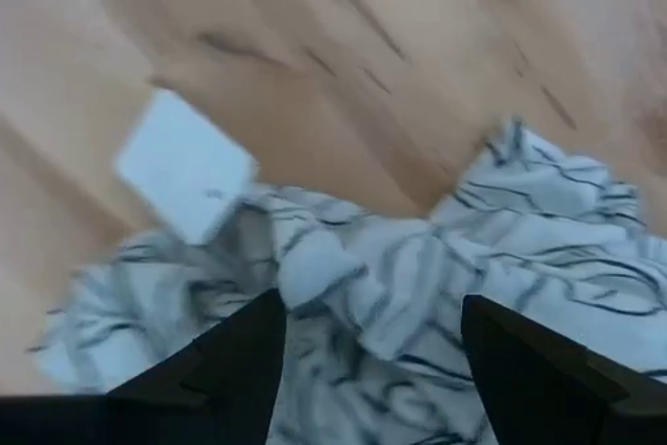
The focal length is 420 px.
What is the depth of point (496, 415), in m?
0.088
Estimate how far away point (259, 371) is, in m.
0.079
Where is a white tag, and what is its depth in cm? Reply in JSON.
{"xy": [186, 165], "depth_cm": 13.6}
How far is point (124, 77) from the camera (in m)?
0.143
